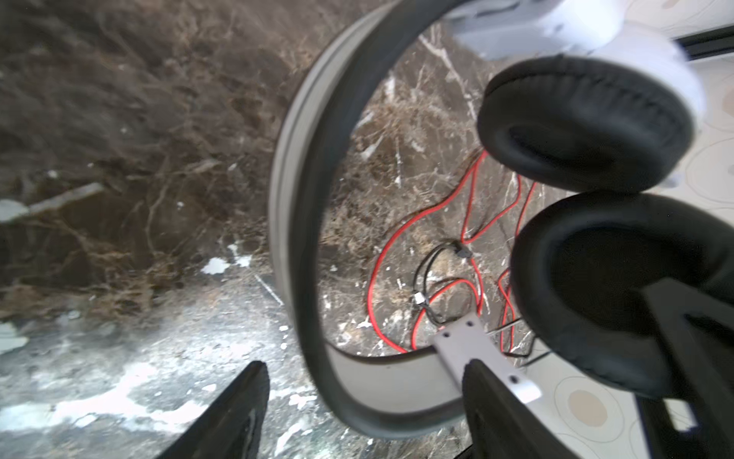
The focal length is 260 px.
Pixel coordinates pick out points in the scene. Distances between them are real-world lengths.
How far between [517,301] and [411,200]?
0.322 feet

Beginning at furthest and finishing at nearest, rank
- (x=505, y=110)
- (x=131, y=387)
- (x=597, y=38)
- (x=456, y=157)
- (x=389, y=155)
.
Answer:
(x=456, y=157)
(x=389, y=155)
(x=505, y=110)
(x=131, y=387)
(x=597, y=38)

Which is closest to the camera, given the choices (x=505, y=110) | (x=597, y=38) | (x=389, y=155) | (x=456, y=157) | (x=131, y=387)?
(x=597, y=38)

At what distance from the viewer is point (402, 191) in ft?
0.651

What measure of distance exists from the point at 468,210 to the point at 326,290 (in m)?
0.177

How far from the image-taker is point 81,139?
0.289 ft

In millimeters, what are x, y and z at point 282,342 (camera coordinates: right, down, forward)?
(-47, 62, 150)

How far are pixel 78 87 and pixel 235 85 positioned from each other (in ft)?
0.167

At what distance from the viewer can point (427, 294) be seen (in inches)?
9.47

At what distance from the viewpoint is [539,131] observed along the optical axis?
13.4 centimetres

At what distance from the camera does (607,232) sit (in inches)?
5.46

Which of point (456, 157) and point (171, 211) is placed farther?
point (456, 157)

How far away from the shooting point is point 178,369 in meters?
0.117

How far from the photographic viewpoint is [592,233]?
14.1 cm

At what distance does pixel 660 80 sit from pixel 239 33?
0.542 ft

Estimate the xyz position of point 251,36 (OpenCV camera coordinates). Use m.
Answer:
(-0.051, -0.082, 0.117)

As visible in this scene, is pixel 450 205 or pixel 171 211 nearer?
pixel 171 211

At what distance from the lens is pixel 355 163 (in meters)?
0.166

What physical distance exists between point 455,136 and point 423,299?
0.468ft

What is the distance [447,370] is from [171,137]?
0.163m

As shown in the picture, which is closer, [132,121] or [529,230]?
[132,121]

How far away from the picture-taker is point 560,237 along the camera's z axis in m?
0.146

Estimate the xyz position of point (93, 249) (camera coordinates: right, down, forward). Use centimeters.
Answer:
(-9.9, 0.7, 9.4)
